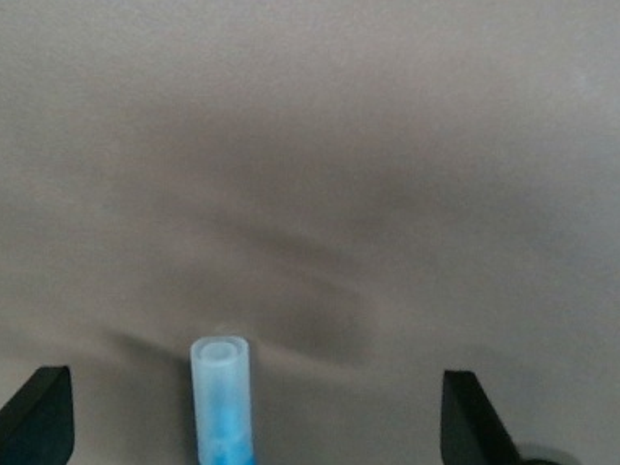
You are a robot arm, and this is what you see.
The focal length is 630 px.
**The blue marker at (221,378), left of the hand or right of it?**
left

